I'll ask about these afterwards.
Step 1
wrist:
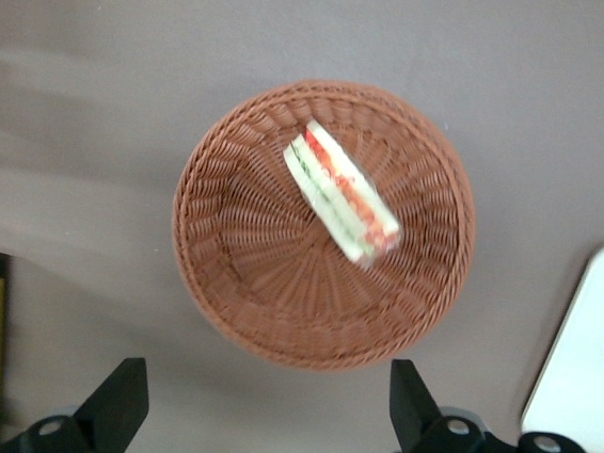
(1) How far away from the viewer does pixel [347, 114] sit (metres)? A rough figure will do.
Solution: 0.39
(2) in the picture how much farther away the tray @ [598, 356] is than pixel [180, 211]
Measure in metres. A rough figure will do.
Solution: 0.07
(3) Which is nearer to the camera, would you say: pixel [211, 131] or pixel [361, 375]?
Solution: pixel [211, 131]
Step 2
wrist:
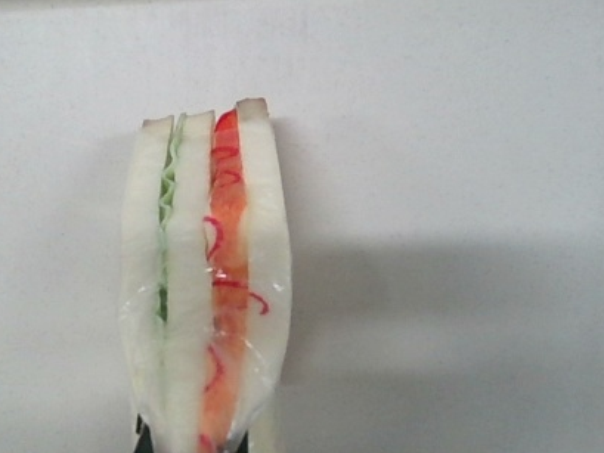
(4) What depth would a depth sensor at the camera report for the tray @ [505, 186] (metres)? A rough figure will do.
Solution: 0.24
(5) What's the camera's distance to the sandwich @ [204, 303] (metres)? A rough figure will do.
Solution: 0.15
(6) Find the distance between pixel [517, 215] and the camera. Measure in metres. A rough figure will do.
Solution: 0.25
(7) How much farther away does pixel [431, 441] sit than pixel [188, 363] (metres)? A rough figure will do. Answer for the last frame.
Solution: 0.12
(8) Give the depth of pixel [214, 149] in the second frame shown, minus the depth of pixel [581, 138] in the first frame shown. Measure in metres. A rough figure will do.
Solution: -0.24
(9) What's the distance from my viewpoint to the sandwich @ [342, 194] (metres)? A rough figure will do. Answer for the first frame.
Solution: 0.35
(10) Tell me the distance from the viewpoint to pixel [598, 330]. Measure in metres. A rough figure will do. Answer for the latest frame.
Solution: 0.25
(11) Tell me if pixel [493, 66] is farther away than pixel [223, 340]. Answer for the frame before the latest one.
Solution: Nope.
